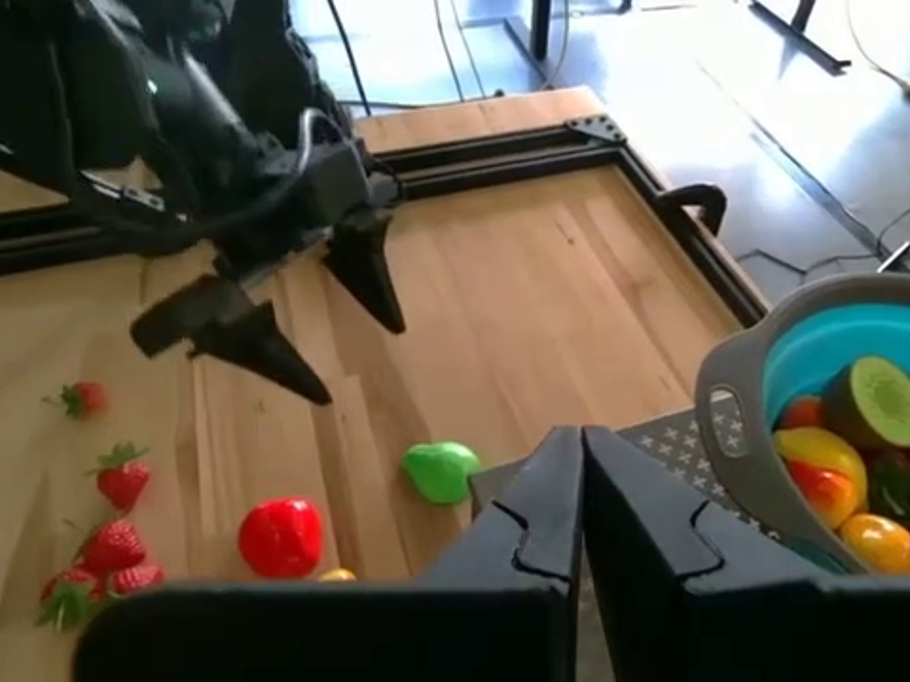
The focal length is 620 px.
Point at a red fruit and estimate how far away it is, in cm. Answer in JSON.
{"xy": [279, 529], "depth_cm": 41.5}
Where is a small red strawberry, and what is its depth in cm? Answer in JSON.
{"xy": [82, 398], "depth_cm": 48.4}
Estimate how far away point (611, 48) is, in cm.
287.6
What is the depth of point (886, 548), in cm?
25.8
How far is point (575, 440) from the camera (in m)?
0.096
